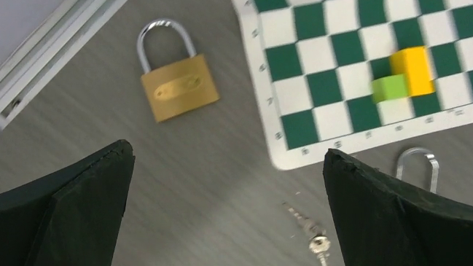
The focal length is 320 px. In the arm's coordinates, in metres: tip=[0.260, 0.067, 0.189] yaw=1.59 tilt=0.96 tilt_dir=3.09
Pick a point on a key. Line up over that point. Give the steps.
Key: at (321, 243)
Going straight down, the gripper lands at: (215, 148)
Error right in the picture ≈ 0.111 m
Error up in the picture ≈ -0.099 m
Picture right, in the arm's axes = (cos(yaw), sin(yaw)) = (cos(1.59), sin(1.59)) = (-0.019, 1.000)
Picture up, in the arm's axes = (-sin(yaw), cos(yaw)) = (-1.000, -0.019)
Move = error right · picture right + error up · picture up = 0.111 · (-0.019, 1.000) + (-0.099) · (-1.000, -0.019) = (0.097, 0.113) m
Goal = tip + move = (0.260, 0.067) + (0.097, 0.113) = (0.357, 0.180) m
Length of the move = √(0.097² + 0.113²) = 0.149 m
Lined up before the move (within 0.02 m)? 0.149 ≥ 0.02, so no
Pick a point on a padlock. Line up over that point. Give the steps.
Padlock: at (178, 84)
Going straight down, the gripper lands at: (215, 148)
Error right in the picture ≈ -0.037 m
Error up in the picture ≈ 0.065 m
Picture right, in the arm's axes = (cos(yaw), sin(yaw)) = (cos(1.59), sin(1.59)) = (-0.019, 1.000)
Picture up, in the arm's axes = (-sin(yaw), cos(yaw)) = (-1.000, -0.019)
Move = error right · picture right + error up · picture up = -0.037 · (-0.019, 1.000) + 0.065 · (-1.000, -0.019) = (-0.064, -0.038) m
Goal = tip + move = (0.260, 0.067) + (-0.064, -0.038) = (0.196, 0.029) m
Length of the move = √((-0.064)² + (-0.038)²) = 0.074 m
Lined up before the move (within 0.02 m)? 0.074 ≥ 0.02, so no
